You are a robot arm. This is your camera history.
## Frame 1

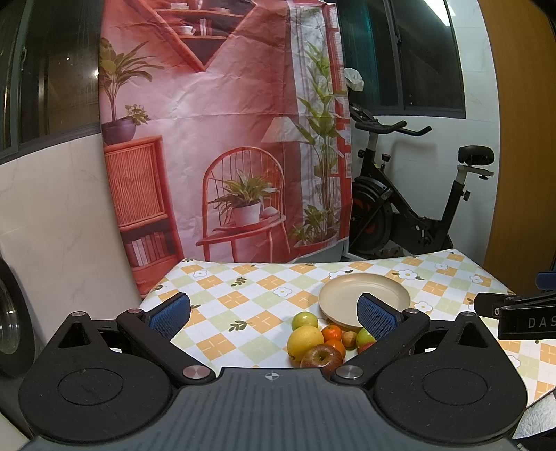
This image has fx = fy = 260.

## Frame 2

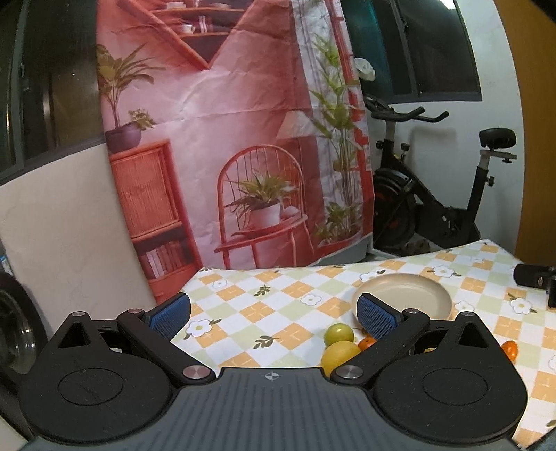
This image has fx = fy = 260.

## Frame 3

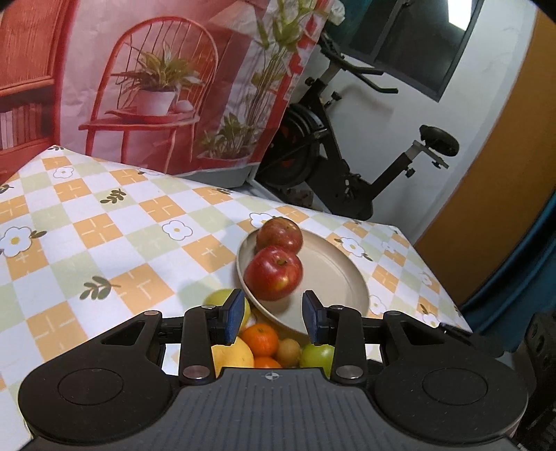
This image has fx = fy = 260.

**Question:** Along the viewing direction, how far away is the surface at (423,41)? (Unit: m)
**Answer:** The surface at (423,41) sits about 1.026 m away.

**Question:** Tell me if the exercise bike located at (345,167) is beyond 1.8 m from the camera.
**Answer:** Nope.

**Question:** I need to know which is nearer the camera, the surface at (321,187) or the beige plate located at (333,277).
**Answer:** It looks like the beige plate located at (333,277) is nearer.

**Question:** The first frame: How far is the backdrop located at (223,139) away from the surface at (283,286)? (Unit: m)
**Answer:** 0.639 m

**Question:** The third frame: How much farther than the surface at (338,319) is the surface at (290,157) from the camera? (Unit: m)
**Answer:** Looks like 1.270 m.

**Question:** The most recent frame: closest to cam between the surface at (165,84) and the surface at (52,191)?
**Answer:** The surface at (52,191) is nearer.

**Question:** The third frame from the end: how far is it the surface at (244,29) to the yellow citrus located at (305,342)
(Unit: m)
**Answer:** The distance is about 1.144 m.

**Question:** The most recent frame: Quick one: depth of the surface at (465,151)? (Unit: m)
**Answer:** Depth: 1.054 m.

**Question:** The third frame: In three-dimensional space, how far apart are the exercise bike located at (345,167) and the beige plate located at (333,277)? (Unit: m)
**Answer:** approx 0.832 m

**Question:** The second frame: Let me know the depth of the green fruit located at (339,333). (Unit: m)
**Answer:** I'd estimate 0.363 m.

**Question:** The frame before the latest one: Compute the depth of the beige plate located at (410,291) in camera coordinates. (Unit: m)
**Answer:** I'd say 0.464 m.

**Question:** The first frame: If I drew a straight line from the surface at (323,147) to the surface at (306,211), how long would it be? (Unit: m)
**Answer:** Just about 0.350 m.

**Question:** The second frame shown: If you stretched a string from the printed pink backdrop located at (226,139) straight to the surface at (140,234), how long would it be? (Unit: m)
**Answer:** approx 0.449 m

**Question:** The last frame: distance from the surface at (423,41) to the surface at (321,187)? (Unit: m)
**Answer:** They're about 1.152 m apart.

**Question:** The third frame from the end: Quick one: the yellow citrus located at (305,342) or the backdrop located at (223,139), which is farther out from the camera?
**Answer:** The backdrop is the more distant one.

